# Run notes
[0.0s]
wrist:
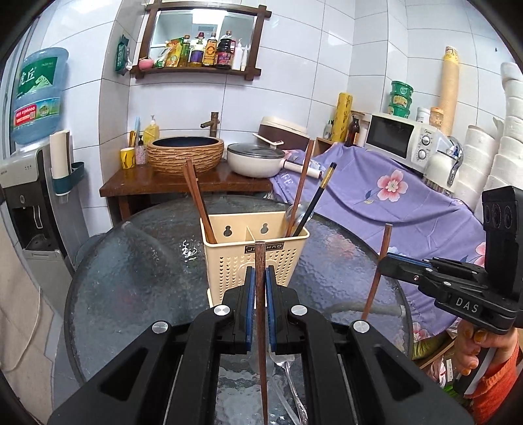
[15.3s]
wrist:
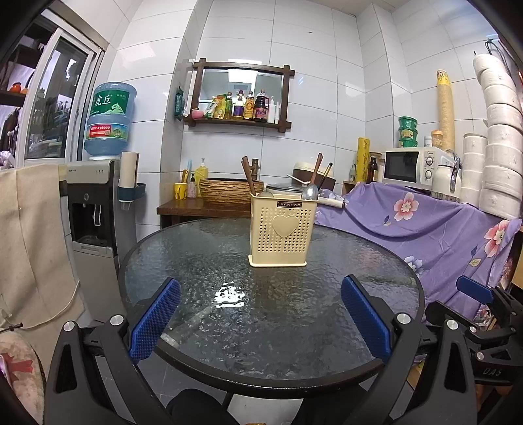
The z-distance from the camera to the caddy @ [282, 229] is 42.3 cm.
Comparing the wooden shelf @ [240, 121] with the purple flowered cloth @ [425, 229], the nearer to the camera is the purple flowered cloth.
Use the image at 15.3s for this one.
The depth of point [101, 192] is 69.3 cm.
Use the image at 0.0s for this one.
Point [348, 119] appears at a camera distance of 113.2 cm.
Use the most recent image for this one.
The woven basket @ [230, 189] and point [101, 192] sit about 66.1 cm from each other.
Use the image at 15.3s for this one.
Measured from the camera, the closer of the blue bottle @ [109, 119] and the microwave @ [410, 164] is the blue bottle.
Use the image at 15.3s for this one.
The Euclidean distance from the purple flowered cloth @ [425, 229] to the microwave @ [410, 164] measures 45.9 cm.
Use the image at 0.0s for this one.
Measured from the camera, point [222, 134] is 115.6 cm away.
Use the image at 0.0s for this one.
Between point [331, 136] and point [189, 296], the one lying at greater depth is point [331, 136].
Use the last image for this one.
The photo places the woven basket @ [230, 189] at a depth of 102.6 cm.
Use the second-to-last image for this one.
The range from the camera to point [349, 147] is 104.2 cm.
